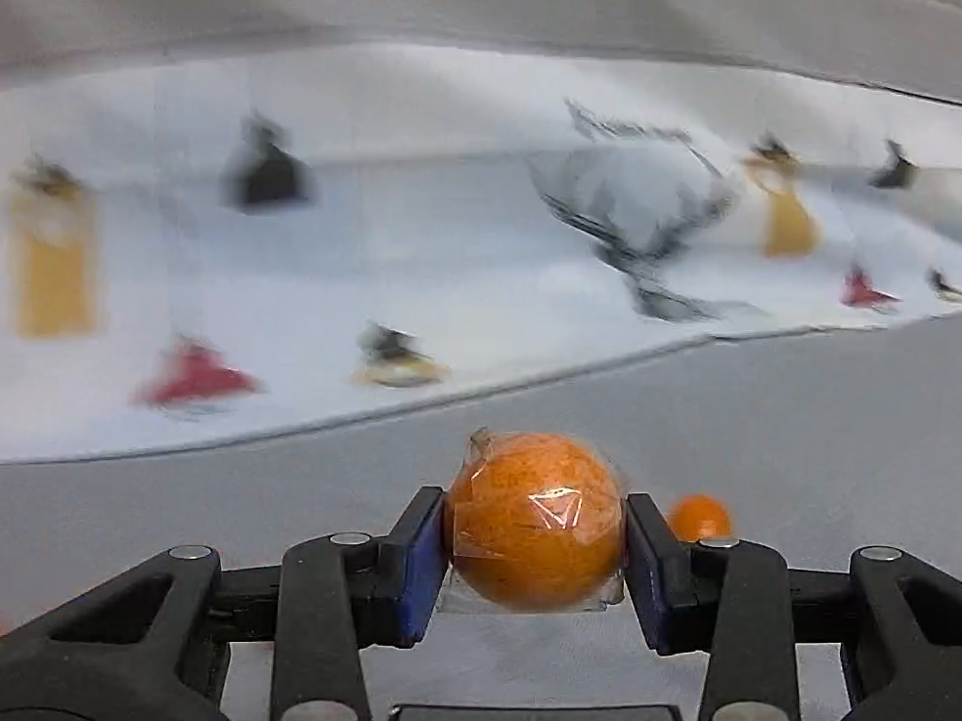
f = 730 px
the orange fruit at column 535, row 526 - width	31 mm
